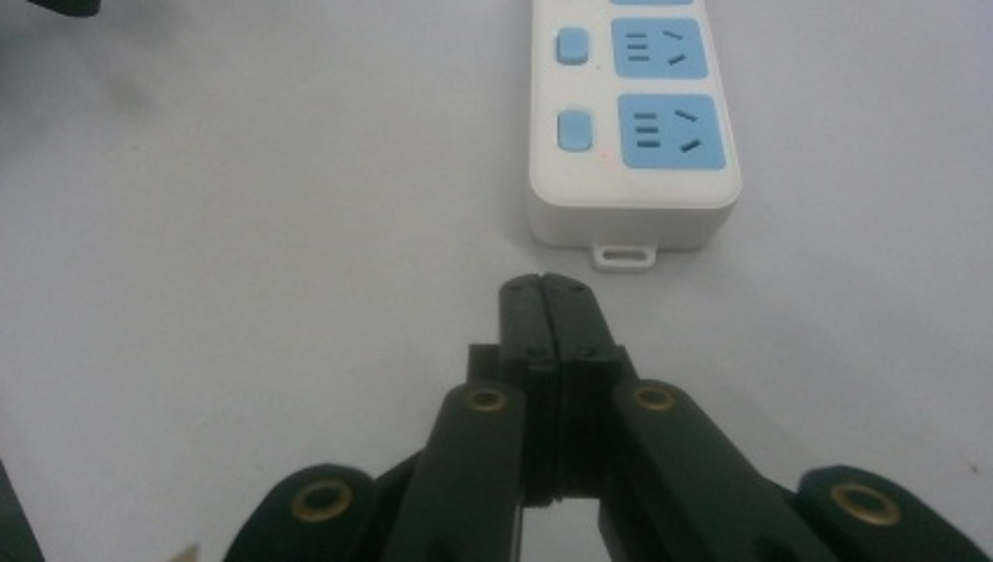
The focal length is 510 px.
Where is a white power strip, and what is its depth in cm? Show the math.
Location: (635, 176)
Edges: (530, 135), (731, 135)
Size in the image = 731 - 530 = 201 px
Real size ≈ 7.0 cm
Depth = focal length · real size / size in the image = 510 · 7.0 / 201 = 17.8 cm
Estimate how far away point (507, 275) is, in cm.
18.8
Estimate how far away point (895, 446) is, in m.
0.157
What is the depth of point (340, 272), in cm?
19.0
